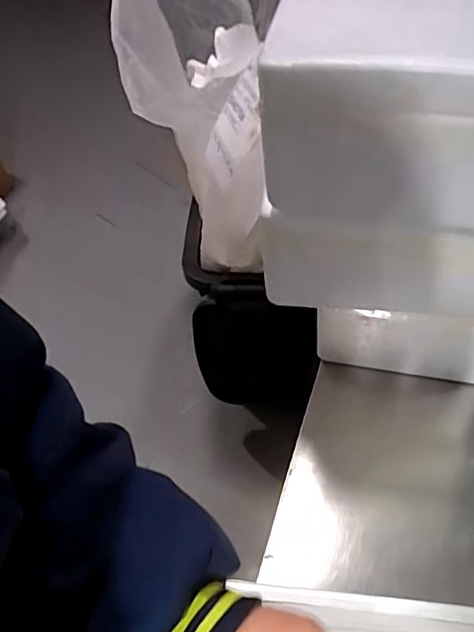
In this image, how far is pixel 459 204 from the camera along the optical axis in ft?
1.45

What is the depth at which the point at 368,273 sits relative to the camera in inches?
20.54

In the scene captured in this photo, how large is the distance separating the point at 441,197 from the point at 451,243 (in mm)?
43

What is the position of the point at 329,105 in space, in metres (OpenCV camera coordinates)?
(0.072, -0.136, 0.424)

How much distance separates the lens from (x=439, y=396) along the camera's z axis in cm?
63.7

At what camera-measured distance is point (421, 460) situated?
612mm

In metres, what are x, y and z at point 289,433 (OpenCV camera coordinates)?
(0.155, 0.334, 1.405)

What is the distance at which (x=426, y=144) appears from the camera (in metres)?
0.43

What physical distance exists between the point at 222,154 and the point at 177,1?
2.269 feet

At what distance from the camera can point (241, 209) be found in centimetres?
112.4

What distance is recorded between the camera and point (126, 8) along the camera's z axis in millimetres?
986

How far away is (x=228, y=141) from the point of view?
2.225 feet

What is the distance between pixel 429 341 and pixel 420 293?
118 mm

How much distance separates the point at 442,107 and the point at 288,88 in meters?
0.11

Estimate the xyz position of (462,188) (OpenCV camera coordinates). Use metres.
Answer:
(0.182, -0.091, 0.436)

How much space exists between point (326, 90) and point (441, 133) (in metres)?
0.09

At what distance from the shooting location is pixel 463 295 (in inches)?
19.72

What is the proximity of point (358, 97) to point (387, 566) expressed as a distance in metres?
0.43
